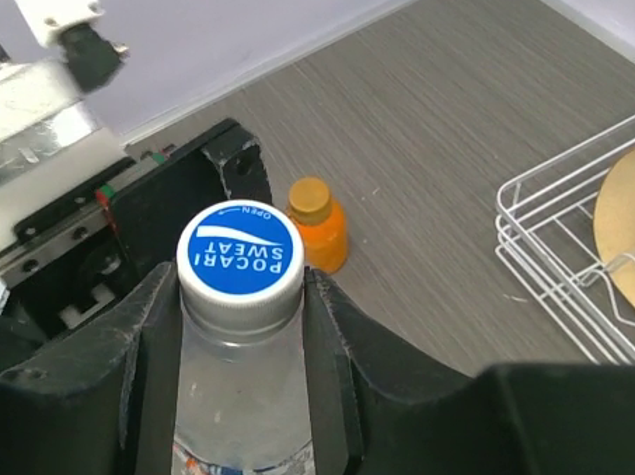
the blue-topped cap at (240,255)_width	27 millimetres
